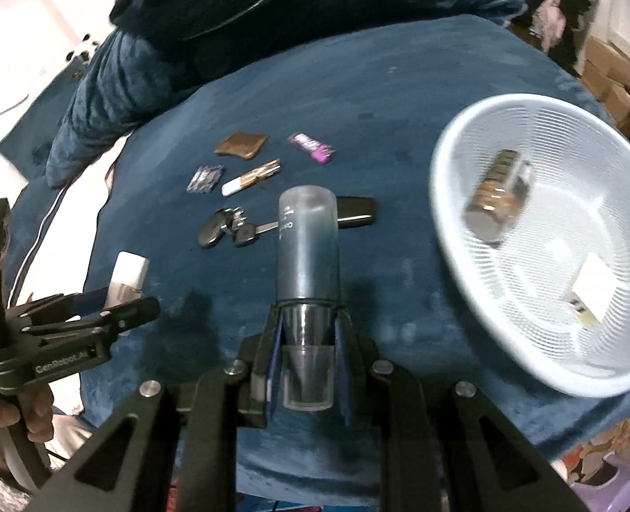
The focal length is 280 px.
Q1. What's the z-distance of the spot at pixel (345,190) from the camera?
a) 597 mm b) 284 mm
A1. b)

Q2. Let me know the depth of the spot at pixel (162,262).
a) 329 mm b) 198 mm c) 547 mm
A2. a)

Q3. How much depth separates the spot at pixel (85,244) from the spot at pixel (285,52)?
a) 196 mm b) 107 mm
A3. b)

Q4. Which is closer to where the photo was taken from, the spot at pixel (274,462) or the spot at pixel (165,160)?
a) the spot at pixel (165,160) b) the spot at pixel (274,462)
A4. b)

Q5. Is the spot at pixel (483,273) in excess of 320 mm from the lens?
a) No b) Yes
A5. a)

Q6. Based on this photo, what's the distance between the spot at pixel (483,273) and the spot at pixel (274,462)?
a) 459 mm b) 915 mm c) 116 mm d) 231 mm
A6. d)

